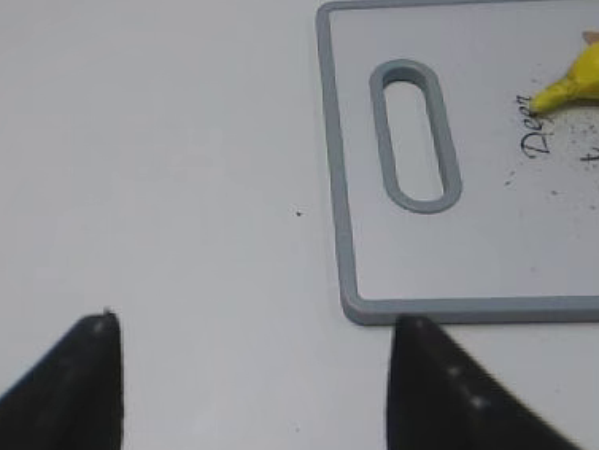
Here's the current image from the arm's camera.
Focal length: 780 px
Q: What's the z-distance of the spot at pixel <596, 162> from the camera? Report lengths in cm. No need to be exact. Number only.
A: 42
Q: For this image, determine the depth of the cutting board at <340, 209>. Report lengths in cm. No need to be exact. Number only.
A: 41
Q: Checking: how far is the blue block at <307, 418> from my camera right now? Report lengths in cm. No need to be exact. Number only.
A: Not visible
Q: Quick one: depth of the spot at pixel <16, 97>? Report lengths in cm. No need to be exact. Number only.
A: 46
